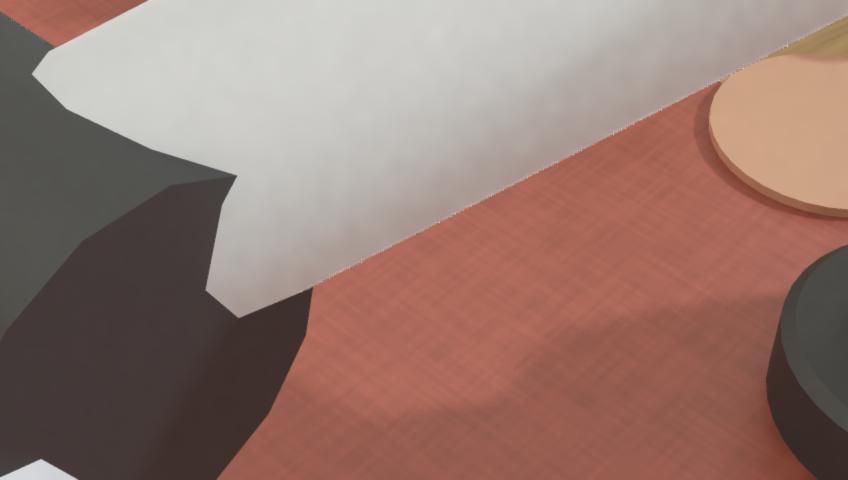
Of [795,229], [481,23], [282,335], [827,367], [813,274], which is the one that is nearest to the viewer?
[481,23]

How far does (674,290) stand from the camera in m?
0.52

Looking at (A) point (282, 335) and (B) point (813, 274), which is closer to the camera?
(A) point (282, 335)

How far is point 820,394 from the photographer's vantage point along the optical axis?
0.44m

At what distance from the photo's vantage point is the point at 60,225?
22.0cm

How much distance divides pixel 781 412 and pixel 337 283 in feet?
0.51

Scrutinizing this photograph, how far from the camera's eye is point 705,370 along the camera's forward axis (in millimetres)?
490

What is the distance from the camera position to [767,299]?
0.51 m

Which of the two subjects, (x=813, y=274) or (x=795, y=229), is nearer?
(x=813, y=274)

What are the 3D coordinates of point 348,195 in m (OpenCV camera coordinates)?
(-0.012, -0.007, 0.244)

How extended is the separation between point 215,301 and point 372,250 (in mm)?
29

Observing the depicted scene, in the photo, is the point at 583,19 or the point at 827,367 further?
the point at 827,367

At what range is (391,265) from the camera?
0.53 meters

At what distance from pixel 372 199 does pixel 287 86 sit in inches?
0.94

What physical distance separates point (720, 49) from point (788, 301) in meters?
0.23

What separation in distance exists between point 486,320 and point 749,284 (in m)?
0.09

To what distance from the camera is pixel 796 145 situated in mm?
566

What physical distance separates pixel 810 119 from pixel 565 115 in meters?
0.35

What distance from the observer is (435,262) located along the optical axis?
1.726 feet

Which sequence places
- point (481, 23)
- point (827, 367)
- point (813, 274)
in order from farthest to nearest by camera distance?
1. point (813, 274)
2. point (827, 367)
3. point (481, 23)

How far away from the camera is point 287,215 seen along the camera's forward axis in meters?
0.24

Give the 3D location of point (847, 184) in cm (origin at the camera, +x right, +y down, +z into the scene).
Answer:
(15.6, -2.1, 55.0)

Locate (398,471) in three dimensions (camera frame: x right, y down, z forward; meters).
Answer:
(-0.008, 0.071, 0.459)
